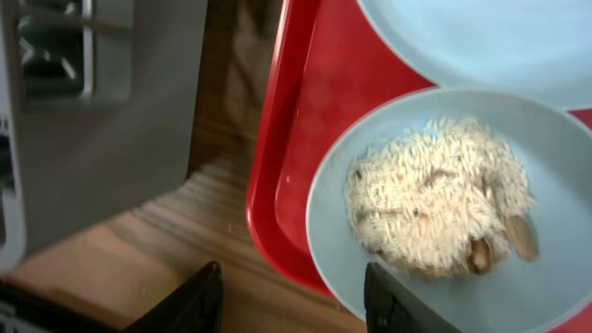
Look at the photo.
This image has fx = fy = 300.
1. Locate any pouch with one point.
not in the image
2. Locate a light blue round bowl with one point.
546,296
